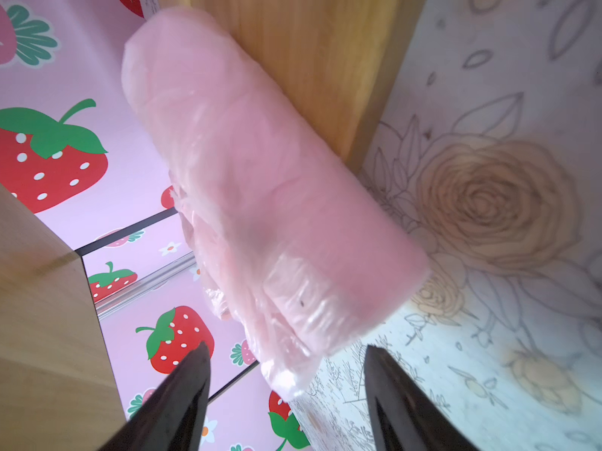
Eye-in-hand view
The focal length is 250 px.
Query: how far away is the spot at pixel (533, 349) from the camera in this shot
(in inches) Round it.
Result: 3 inches.
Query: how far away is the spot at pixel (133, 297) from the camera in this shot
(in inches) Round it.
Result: 29 inches.
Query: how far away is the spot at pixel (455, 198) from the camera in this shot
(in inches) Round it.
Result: 3 inches.
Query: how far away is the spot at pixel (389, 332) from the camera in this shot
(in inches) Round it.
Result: 6 inches.
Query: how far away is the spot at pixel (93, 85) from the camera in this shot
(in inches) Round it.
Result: 12 inches.
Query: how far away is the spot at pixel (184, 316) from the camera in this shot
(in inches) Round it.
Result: 29 inches.
